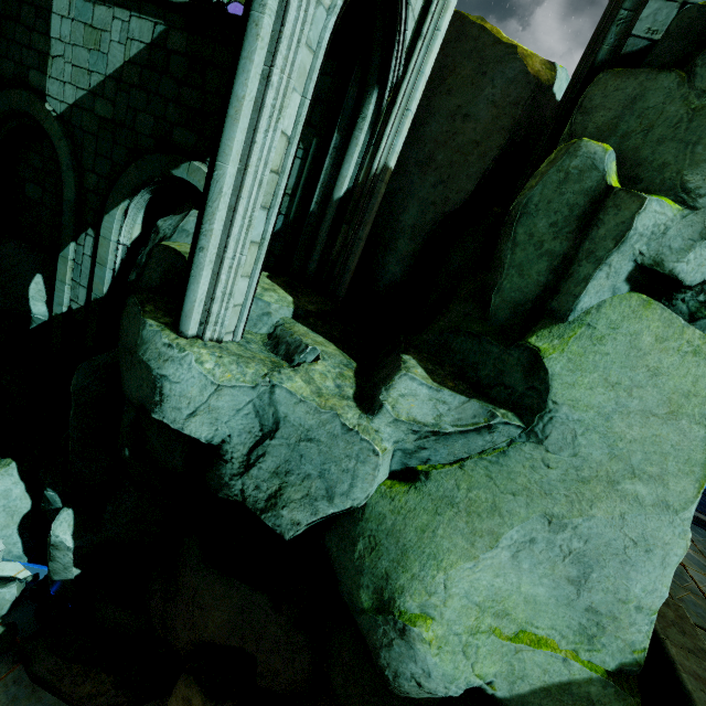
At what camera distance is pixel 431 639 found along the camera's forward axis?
344 centimetres

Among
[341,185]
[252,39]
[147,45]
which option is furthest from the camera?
[147,45]

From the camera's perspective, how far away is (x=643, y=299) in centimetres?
373

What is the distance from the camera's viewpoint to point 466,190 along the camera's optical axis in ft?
20.3

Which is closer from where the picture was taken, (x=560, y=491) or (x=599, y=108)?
(x=560, y=491)

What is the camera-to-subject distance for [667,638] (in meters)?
4.27

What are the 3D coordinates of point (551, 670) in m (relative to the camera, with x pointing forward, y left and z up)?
(3.40, -1.91, -3.06)

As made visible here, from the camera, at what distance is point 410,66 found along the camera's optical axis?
18.2ft

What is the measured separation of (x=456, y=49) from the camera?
652cm

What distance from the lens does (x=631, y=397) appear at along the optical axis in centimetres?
351

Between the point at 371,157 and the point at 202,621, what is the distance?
879cm

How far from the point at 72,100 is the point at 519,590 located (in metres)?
12.3

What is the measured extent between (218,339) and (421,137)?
17.4 ft

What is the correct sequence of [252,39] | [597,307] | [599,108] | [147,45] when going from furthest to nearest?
[147,45] > [599,108] > [597,307] > [252,39]

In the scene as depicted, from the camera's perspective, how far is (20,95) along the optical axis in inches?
331

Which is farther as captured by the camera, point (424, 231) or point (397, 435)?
point (424, 231)

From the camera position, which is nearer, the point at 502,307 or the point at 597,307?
the point at 597,307

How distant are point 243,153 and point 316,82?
4.16 feet

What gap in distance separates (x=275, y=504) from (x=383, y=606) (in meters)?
1.66

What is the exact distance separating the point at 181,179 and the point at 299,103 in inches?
186

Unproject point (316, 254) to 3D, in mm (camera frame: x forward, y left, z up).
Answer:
(6594, 690, 1844)

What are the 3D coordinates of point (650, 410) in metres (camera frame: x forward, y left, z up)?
(3.46, -2.92, -0.57)

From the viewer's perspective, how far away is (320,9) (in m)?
3.58
